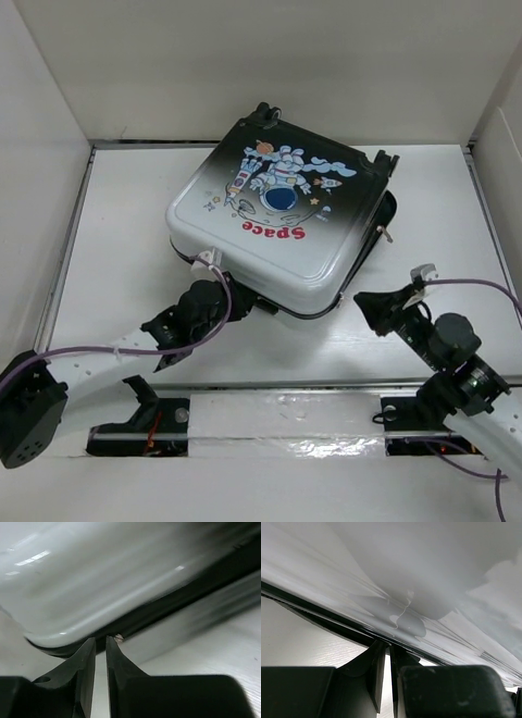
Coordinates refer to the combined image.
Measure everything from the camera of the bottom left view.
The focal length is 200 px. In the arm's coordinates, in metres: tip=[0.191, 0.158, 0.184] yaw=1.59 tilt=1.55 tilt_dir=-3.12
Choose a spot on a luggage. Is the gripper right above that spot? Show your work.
Luggage: pixel (97, 568)
Spot straight below the gripper: (145, 700)
Offset right in the picture ~ 0.005 m (measured in the arm's xy plane; from this camera angle, the point appears left of the landing spot)
Offset up in the picture ~ 0.056 m
Picture right, in the arm's axes = (cos(yaw), sin(yaw)) = (cos(1.59), sin(1.59)) = (-0.019, 1.000)
Picture up, in the arm's axes = (-sin(yaw), cos(yaw)) = (-1.000, -0.019)
Move = offset right * picture right + offset up * picture up = 0.005 * (-0.019, 1.000) + 0.056 * (-1.000, -0.019) = (-0.056, 0.004) m
New position = tip + move = (0.191, 0.158) + (-0.056, 0.004) = (0.135, 0.162) m
Distance to move = sqrt((-0.056)**2 + 0.004**2) = 0.056 m
Lined up (within 0.02 m)? 0.056 >= 0.02, so no
